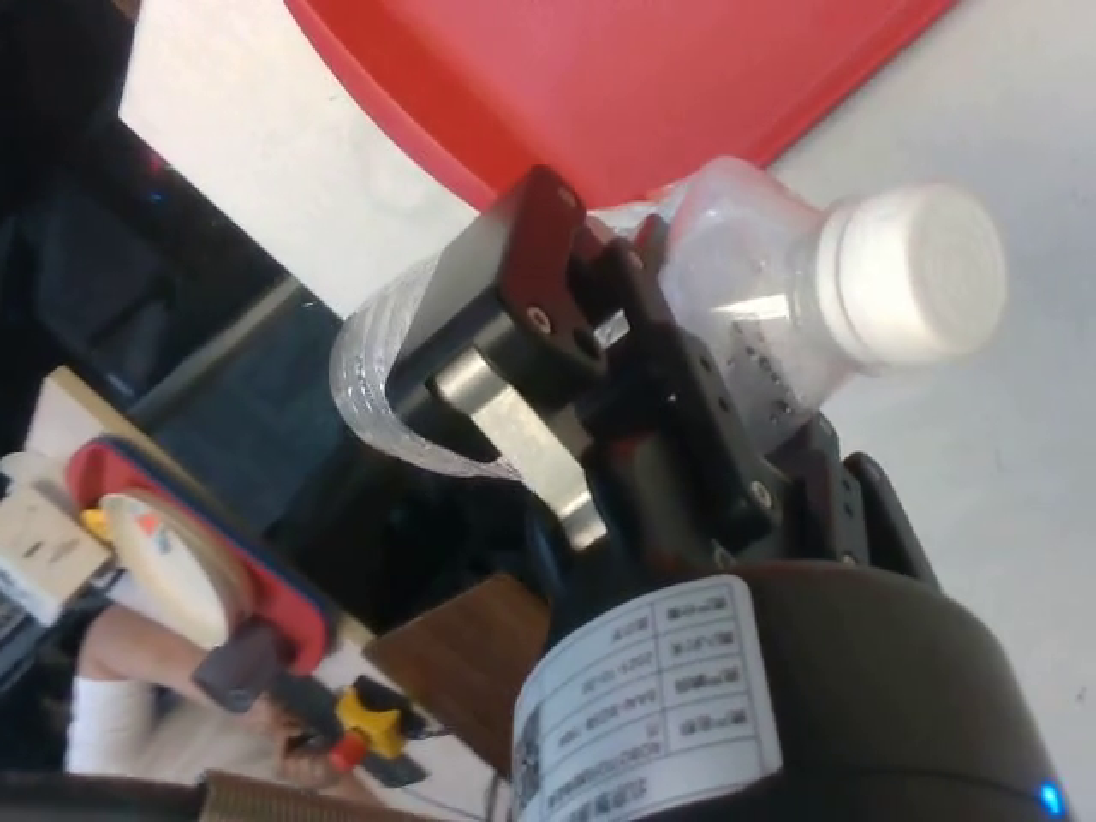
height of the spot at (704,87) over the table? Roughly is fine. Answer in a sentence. Relative to the table, the height of the spot at (704,87) is 0 centimeters.
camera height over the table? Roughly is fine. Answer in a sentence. The lens's height over the table is 37 centimeters.
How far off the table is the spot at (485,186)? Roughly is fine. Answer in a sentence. Measured up from the table, the spot at (485,186) is at 3 centimeters.
